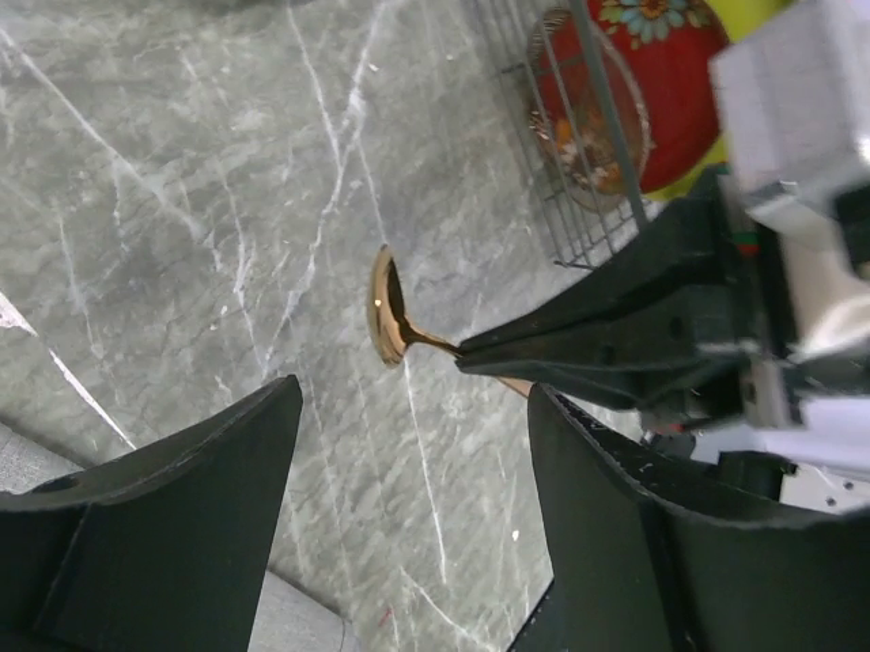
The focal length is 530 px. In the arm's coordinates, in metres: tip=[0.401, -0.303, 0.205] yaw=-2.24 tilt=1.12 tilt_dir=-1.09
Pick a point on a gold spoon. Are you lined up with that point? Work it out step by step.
Gold spoon: pixel (394, 333)
Going straight down, the gripper lands at: (205, 380)
Offset right in the image ≈ 0.017 m
Offset up in the image ≈ 0.019 m
Image right, in the arm's axes = (cos(yaw), sin(yaw)) = (cos(-2.24), sin(-2.24)) = (-0.620, -0.784)
Image up, in the arm's axes = (-sin(yaw), cos(yaw)) = (0.784, -0.620)
Move = offset right × image right + offset up × image up = 0.017 × (-0.620, -0.784) + 0.019 × (0.784, -0.620) = (0.004, -0.025) m
Target = tip + move = (0.401, -0.303) + (0.004, -0.025) = (0.405, -0.328) m
Length of the move = √(0.004² + (-0.025)²) = 0.025 m
Lined up (within 0.02 m)? 0.025 ≥ 0.02, so no
